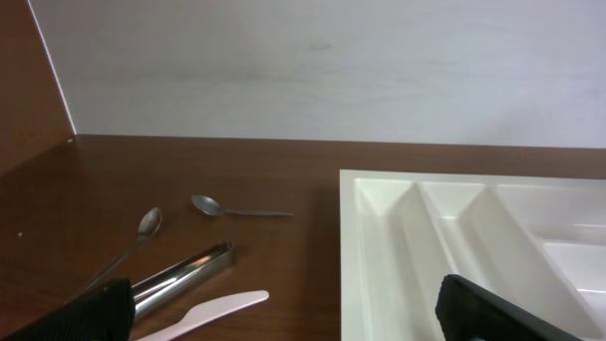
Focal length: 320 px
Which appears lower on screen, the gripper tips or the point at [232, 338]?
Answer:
the point at [232, 338]
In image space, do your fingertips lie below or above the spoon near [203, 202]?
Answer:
below
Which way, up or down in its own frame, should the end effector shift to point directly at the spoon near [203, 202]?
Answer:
down
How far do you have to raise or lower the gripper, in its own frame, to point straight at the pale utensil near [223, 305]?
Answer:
down by 16.1 cm
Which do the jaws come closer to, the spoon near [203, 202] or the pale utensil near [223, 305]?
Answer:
pale utensil
